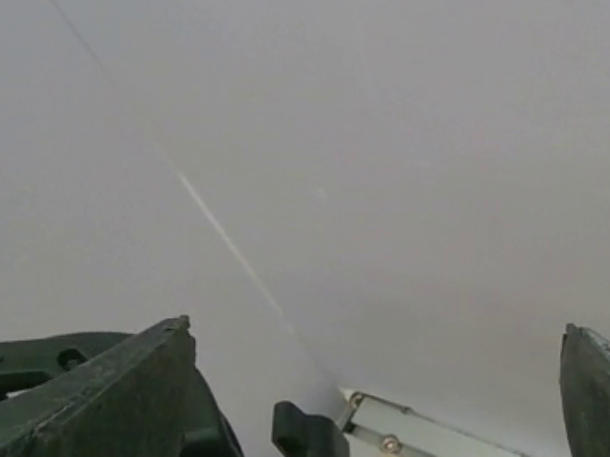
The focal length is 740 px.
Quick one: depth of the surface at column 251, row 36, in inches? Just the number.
10.9

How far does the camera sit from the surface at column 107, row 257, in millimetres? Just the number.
381

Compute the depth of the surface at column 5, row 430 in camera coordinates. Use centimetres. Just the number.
9.4

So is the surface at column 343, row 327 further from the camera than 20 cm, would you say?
Yes

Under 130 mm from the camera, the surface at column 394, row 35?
No

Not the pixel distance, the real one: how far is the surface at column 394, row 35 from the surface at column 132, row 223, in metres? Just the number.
0.203

